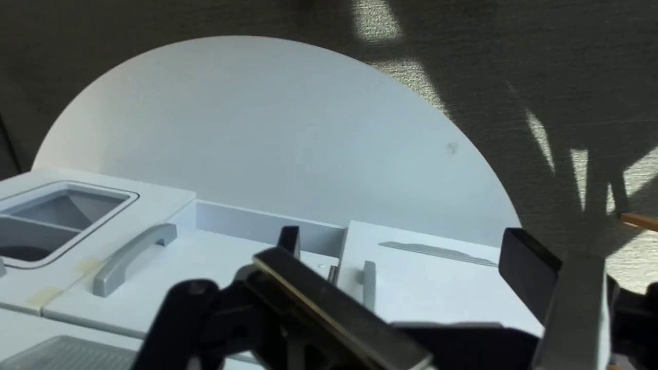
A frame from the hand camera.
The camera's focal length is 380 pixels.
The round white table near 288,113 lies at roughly 602 mm from the camera.
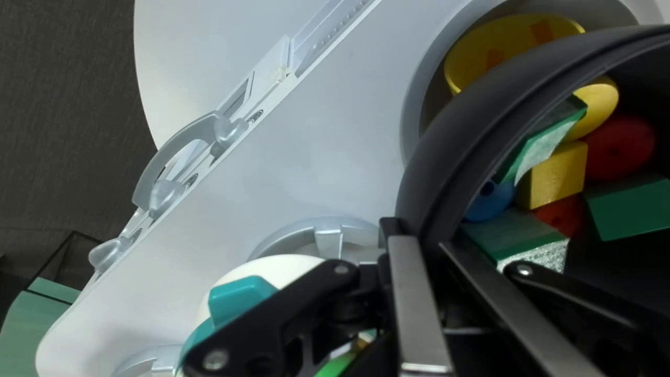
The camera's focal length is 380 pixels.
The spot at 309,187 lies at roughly 249 mm from the camera.
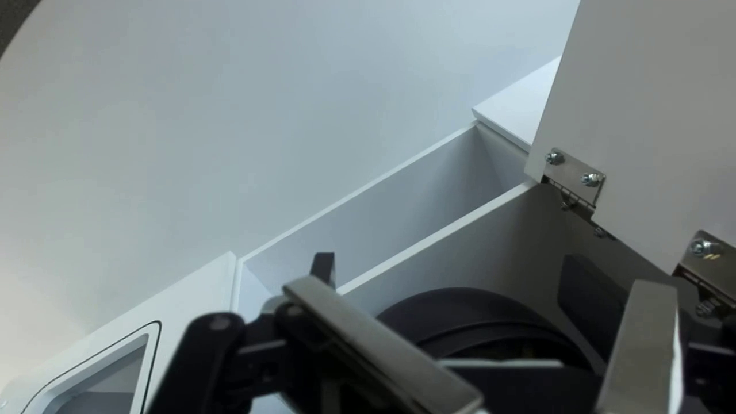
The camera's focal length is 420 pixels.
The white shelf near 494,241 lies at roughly 282 mm from the camera.
